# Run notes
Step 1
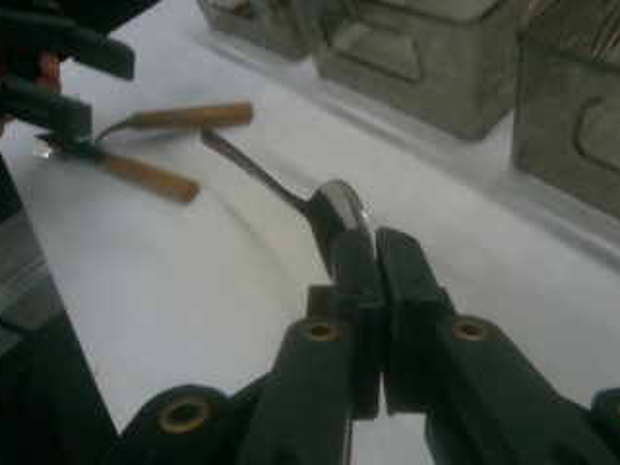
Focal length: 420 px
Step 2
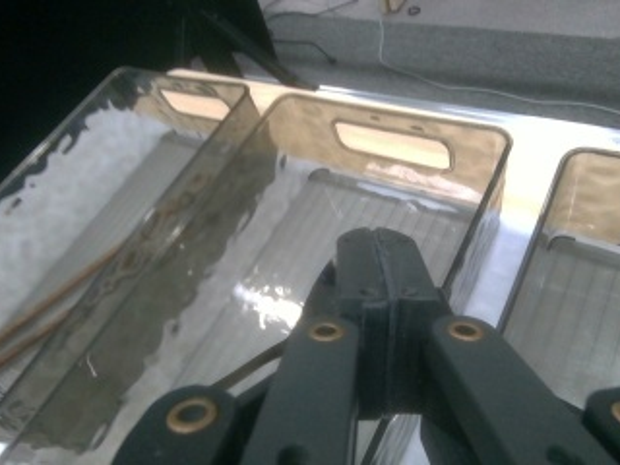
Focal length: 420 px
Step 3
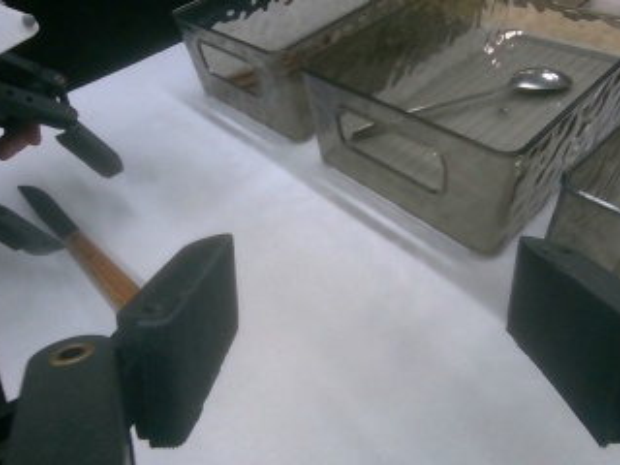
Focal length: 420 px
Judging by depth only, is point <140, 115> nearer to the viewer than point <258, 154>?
Nope.
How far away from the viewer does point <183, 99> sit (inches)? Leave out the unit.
16.6
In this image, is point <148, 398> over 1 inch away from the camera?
Yep.
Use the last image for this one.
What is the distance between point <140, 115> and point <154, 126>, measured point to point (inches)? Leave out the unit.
1.2
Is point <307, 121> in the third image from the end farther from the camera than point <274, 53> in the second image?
Nope.
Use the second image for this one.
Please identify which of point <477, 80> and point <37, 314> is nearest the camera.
point <37, 314>
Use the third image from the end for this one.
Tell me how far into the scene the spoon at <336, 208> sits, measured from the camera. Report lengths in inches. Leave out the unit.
5.5
